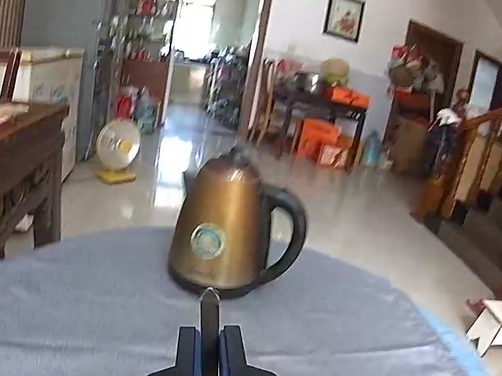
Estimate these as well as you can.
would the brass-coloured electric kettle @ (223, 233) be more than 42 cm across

no

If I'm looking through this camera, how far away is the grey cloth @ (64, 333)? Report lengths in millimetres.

507 mm

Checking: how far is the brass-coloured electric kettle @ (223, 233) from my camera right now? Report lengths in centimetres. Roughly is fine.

60 cm

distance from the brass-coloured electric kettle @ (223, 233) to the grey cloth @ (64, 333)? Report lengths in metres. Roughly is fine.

0.27 m

